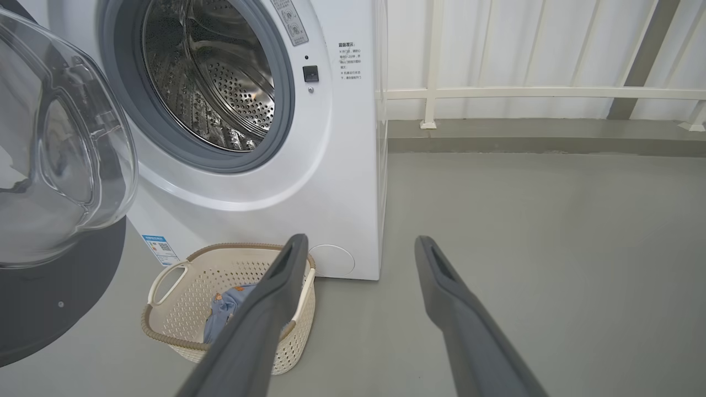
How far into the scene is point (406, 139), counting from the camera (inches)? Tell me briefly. Roughly 45.3 inches.
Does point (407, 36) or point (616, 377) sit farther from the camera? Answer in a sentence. Point (407, 36) is more distant.
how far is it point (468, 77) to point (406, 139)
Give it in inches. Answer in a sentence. They're about 13.5 inches apart.
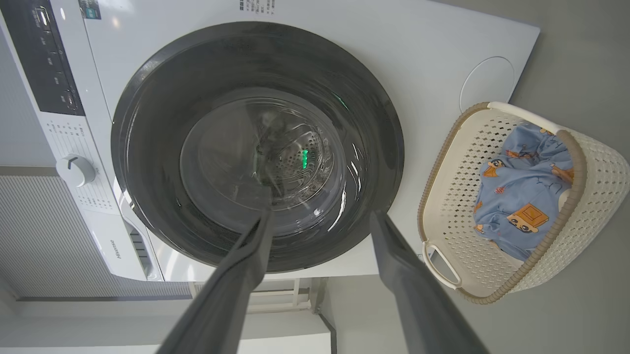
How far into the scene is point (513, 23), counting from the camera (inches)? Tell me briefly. Roughly 14.3 inches.
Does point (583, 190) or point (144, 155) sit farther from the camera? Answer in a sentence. Point (144, 155) is more distant.
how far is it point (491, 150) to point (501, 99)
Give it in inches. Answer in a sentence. They're about 3.6 inches apart.
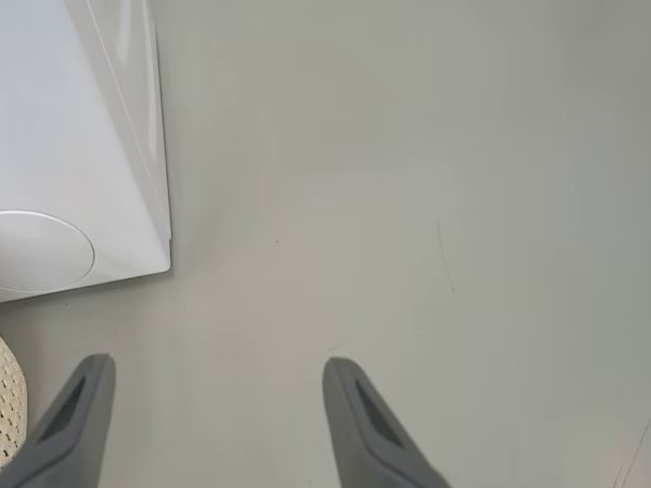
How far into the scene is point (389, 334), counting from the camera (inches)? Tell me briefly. Roughly 16.9 inches.
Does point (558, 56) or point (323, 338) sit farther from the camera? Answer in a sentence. Point (558, 56) is more distant.
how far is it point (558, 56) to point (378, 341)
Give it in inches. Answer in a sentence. They're about 14.6 inches apart.
